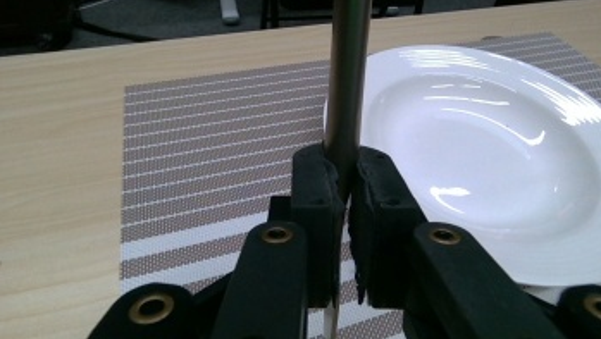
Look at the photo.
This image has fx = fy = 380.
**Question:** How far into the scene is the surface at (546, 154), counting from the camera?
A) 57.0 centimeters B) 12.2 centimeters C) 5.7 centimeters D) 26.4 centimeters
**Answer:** D

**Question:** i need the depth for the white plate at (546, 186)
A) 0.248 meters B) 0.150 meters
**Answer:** A

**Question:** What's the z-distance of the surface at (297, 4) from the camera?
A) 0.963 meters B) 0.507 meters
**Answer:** A

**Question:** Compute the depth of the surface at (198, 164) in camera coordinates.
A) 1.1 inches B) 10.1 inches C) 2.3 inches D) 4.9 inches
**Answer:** B

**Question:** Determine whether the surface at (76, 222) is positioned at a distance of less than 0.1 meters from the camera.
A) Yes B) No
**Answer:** B

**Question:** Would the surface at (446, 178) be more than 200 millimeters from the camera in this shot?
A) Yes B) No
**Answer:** A

